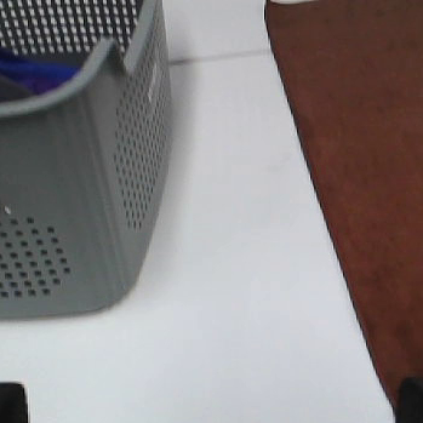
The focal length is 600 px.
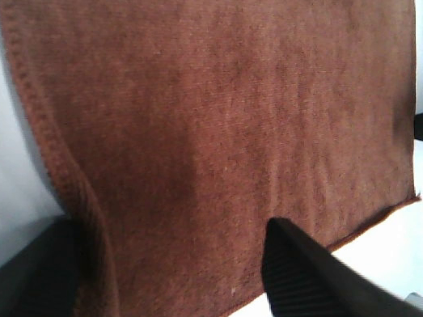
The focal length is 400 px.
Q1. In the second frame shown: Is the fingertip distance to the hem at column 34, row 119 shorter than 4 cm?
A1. Nope

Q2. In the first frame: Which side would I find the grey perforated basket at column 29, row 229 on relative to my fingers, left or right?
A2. Left, no doubt.

